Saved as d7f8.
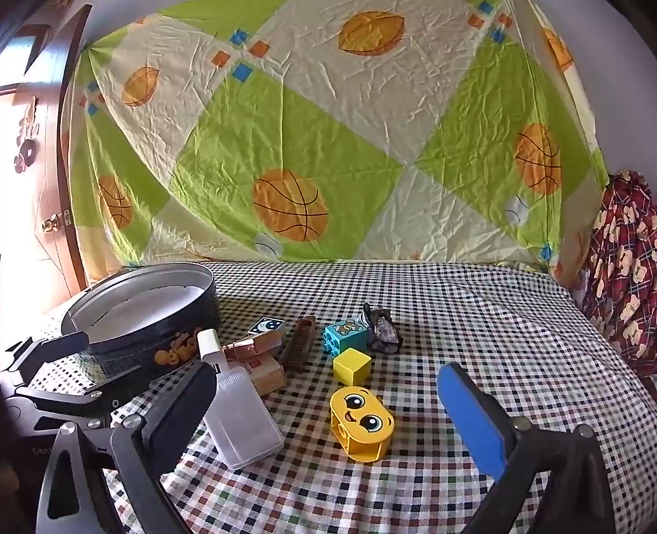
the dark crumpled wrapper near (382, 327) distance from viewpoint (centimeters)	29.6
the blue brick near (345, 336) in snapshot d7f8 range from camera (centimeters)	28.2
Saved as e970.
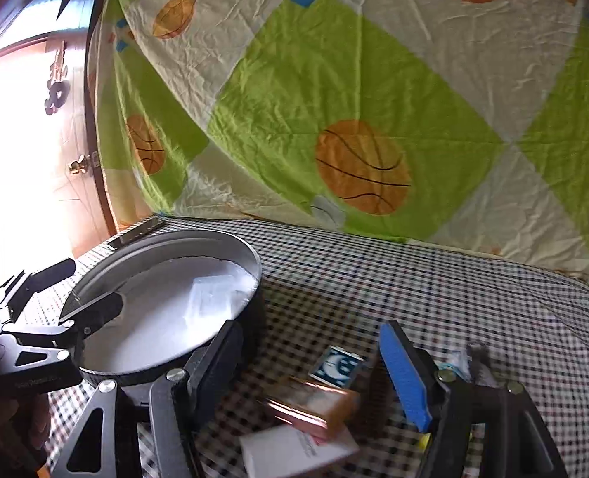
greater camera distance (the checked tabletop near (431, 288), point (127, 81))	point (127, 81)
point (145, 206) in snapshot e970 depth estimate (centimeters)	65.0
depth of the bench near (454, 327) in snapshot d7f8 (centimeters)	33.6
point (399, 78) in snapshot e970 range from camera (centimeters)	28.9
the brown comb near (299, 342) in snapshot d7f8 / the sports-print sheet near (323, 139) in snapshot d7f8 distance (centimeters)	37.6
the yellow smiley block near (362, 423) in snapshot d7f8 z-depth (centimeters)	17.2
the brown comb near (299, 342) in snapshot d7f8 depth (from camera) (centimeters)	30.4
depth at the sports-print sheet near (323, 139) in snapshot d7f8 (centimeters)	47.5
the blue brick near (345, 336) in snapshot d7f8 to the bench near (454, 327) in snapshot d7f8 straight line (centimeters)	16.6
